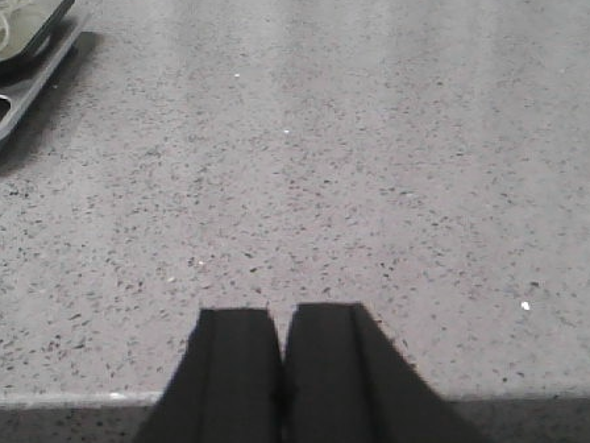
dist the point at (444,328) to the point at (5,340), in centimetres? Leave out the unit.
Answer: 14.3
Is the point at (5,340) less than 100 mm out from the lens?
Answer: No.
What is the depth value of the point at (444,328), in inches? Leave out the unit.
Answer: 8.5
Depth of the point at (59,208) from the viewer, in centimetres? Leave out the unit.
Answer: 27.4
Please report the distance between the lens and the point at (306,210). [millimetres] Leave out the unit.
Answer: 272
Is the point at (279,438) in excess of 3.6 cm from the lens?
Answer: Yes.
